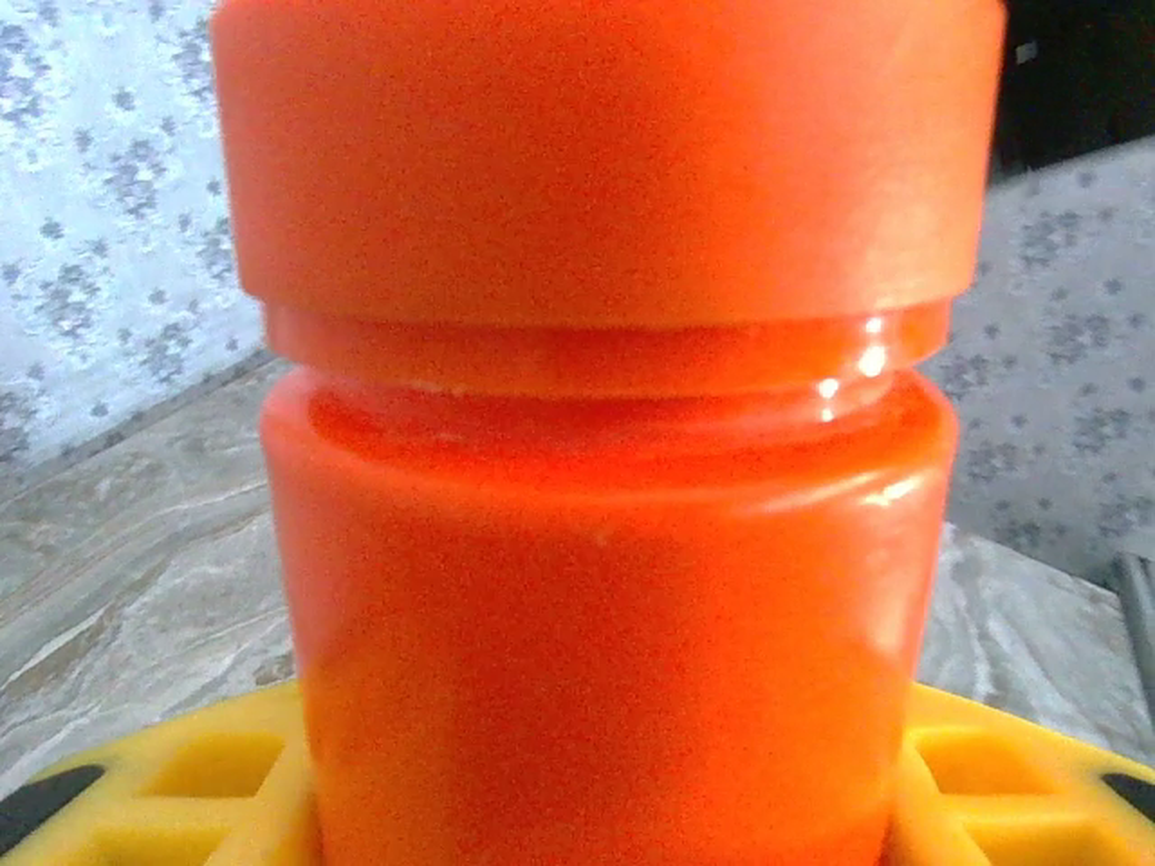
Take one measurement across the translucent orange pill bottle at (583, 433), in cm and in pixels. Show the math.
Actual size ≈ 5.2 cm
Opposite edges: (262, 433), (953, 433)
Size in pixels = 953 - 262 = 691 px
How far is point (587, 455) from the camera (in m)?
0.05
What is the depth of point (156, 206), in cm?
46.3
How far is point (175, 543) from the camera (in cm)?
42.7
